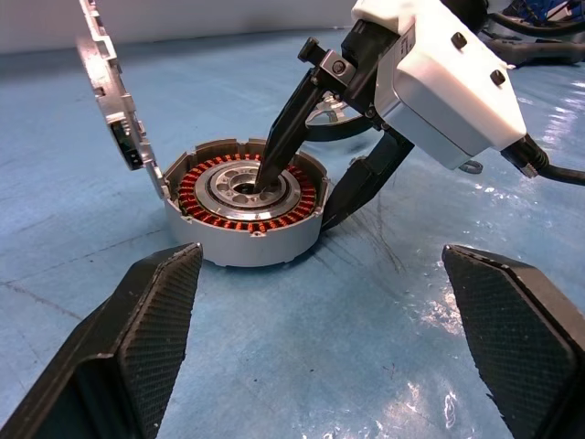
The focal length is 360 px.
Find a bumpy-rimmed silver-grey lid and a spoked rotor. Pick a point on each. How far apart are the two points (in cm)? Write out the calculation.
Bumpy-rimmed silver-grey lid: at (111, 101), depth ≈ 12.9 cm
Spoked rotor: at (227, 189), depth ≈ 19.9 cm
Difference across the image ≈ 3.9 cm
Depth difference = 19.9 − 12.9 = 7.0 cm
Straight-line distance = √(difference across the image² + depth difference²) = √(3.9² + 7.0²) = 8.0 cm
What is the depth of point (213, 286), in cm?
17.6
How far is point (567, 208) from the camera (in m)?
0.26
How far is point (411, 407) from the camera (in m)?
0.14
